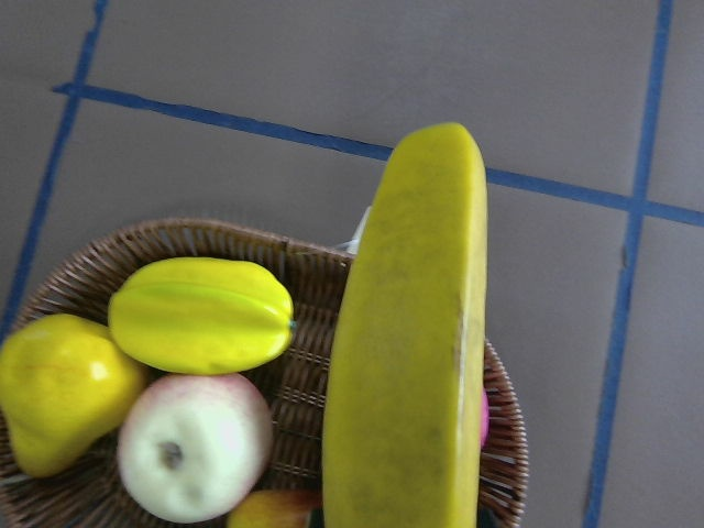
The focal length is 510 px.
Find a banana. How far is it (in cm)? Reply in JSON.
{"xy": [402, 422], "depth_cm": 12.2}
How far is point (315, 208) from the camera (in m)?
0.353
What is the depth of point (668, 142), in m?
0.353
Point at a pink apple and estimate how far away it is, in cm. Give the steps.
Pixel: (196, 433)
Opposite edges: (118, 448), (271, 448)
Size in the image = 271 - 118 = 153 px
Actual size ~ 7.8 cm
Depth = focal length * actual size / size in the image = 510 * 7.8 / 153 = 26.0 cm
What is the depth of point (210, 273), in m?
0.281
